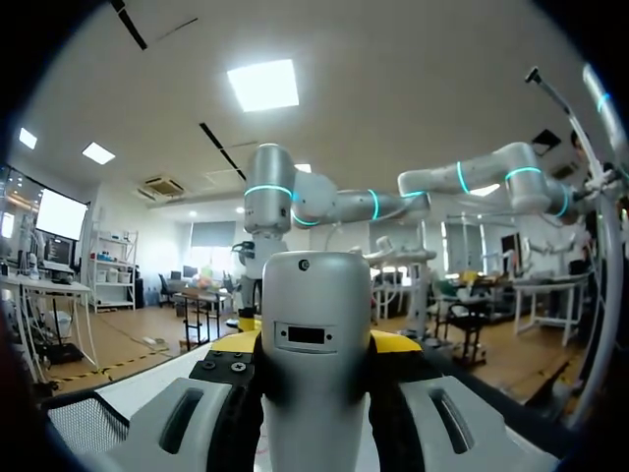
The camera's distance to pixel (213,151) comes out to 2.47 meters.
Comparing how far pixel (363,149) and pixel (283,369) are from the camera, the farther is pixel (363,149).
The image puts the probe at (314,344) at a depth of 0.07 meters.
